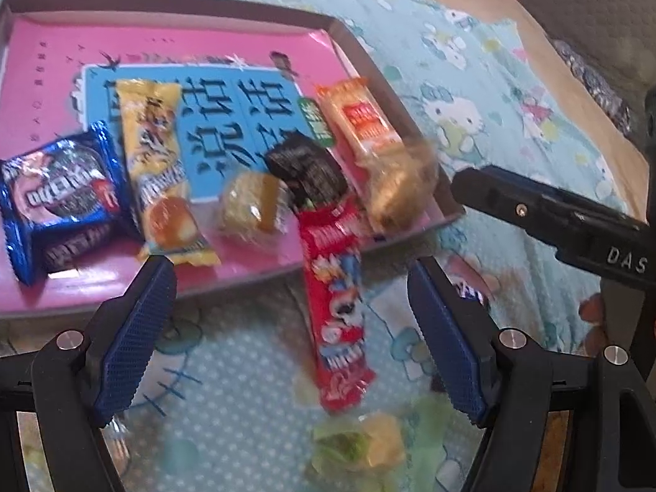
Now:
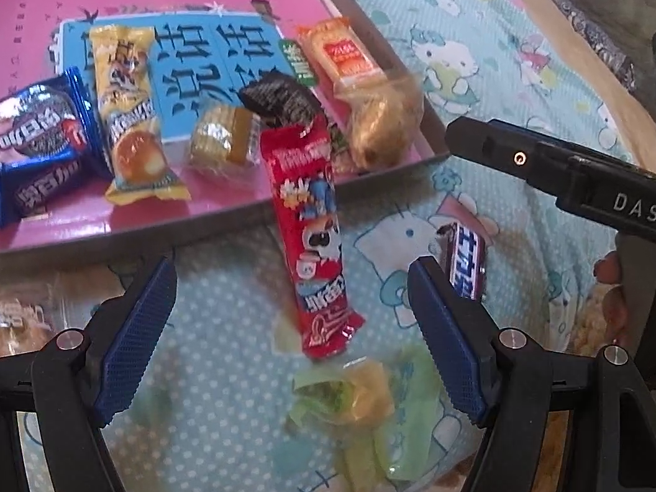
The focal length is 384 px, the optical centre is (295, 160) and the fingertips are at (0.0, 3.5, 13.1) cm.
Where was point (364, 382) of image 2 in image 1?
[378, 433]
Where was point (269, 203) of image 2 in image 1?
[294, 269]
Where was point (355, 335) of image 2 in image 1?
[367, 388]
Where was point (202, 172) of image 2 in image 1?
[229, 236]
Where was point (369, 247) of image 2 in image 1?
[382, 307]
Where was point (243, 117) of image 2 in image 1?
[271, 184]
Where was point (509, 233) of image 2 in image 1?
[509, 289]
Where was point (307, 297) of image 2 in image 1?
[329, 358]
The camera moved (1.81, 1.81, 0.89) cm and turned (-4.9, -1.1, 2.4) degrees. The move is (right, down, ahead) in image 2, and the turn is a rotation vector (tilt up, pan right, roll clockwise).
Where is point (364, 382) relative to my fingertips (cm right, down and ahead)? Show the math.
Match in image 1: (378, 433)
Lens distortion: too large to triangulate
Depth by eye ≈ 14.9 cm
Right of the camera ≈ 3.1 cm
Down from the camera ≈ 9.9 cm
Offset = (right, down, depth) − fingertips = (3.1, 9.9, 14.9) − (0.0, 3.5, 13.1) = (3.1, 6.4, 1.8) cm
If I closed now, would that point be between the fingertips? no
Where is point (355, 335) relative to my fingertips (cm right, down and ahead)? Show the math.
Match in image 1: (367, 388)
Lens distortion: too large to triangulate
Depth by eye ≈ 18.7 cm
Right of the camera ≈ 3.2 cm
Down from the camera ≈ 9.2 cm
Offset = (right, down, depth) − fingertips = (3.2, 9.2, 18.7) − (0.0, 3.5, 13.1) = (3.2, 5.7, 5.6) cm
If I closed now, would that point be between the fingertips? no
